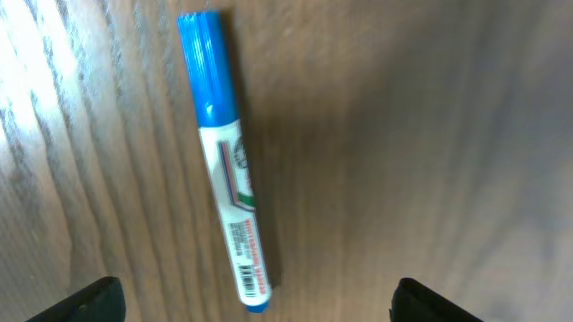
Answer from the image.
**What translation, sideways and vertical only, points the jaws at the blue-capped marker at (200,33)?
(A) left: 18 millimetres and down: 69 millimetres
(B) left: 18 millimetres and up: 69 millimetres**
B

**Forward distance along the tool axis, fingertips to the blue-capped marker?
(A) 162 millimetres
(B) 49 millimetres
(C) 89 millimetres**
B

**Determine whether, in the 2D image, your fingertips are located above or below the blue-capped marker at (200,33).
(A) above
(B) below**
B

